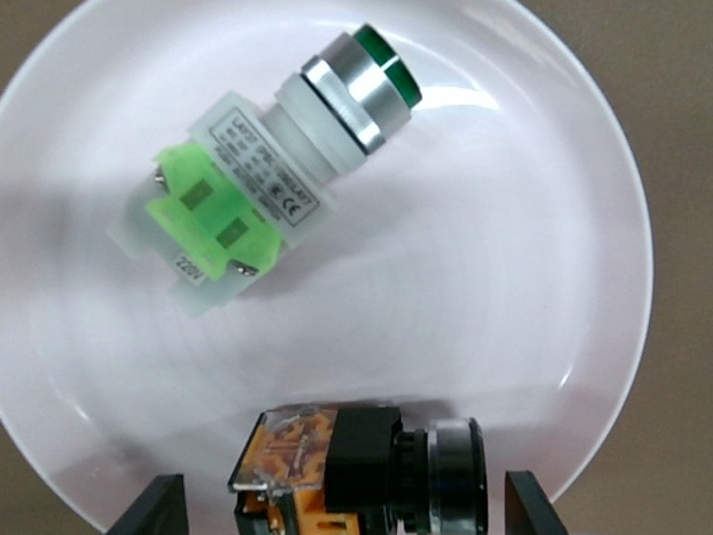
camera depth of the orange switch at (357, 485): 139mm
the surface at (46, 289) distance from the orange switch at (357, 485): 102mm
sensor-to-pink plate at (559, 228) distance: 154mm
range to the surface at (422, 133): 150mm
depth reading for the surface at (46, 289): 156mm
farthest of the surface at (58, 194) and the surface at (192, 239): the surface at (58, 194)
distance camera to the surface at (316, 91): 129mm
